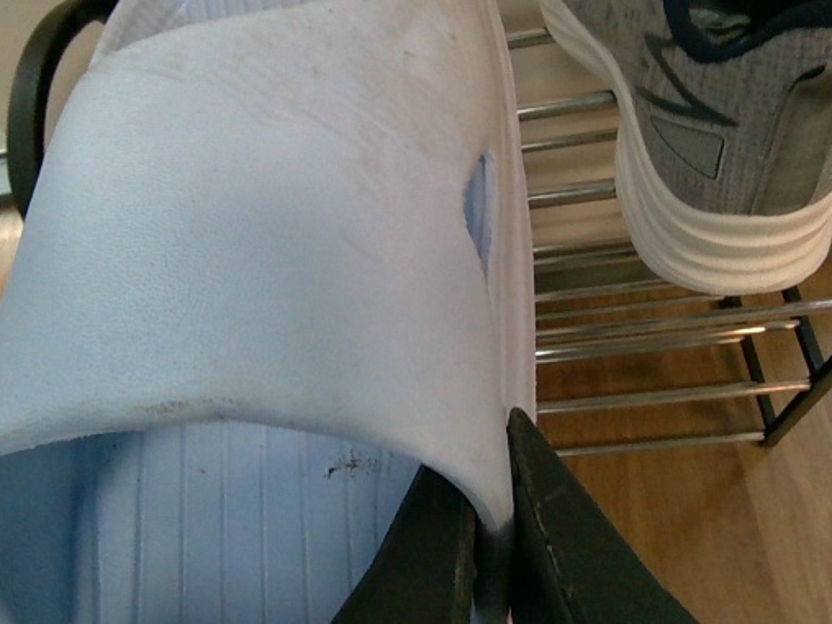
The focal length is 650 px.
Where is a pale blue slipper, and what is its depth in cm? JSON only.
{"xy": [274, 246], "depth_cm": 7.9}
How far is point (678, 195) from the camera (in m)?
0.225
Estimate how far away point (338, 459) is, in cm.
13.3
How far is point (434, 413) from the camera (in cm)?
7.5
